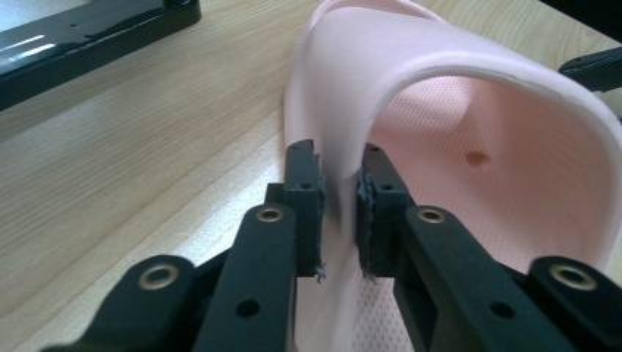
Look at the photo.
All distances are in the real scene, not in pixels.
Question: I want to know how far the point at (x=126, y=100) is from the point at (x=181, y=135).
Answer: 3.3 centimetres.

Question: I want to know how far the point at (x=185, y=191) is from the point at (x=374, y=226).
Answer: 8.2 centimetres.

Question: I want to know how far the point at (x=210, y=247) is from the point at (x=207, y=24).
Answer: 13.9 centimetres.

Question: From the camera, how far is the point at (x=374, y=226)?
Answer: 8.3 centimetres.

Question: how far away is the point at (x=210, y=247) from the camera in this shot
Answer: 11.8 centimetres.

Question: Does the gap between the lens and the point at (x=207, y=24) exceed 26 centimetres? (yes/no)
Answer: No.

